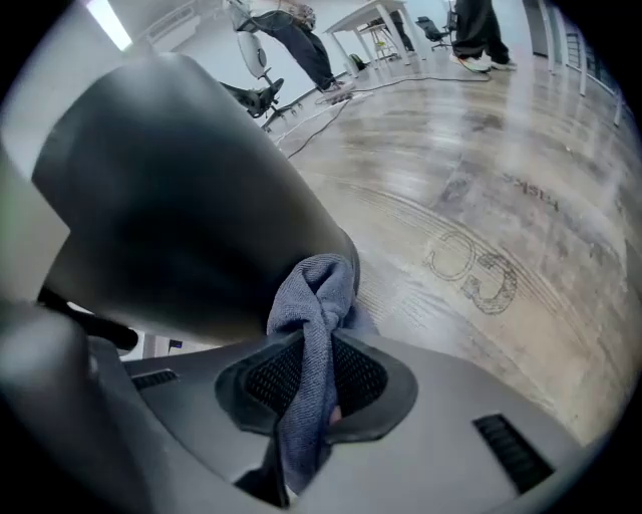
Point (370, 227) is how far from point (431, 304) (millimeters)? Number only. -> 132
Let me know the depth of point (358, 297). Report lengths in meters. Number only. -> 0.182
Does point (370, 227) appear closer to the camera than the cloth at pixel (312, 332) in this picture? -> No
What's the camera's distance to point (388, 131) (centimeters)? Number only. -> 31.2
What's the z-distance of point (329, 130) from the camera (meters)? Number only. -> 0.510
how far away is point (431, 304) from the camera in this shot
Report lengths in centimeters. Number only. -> 13.5
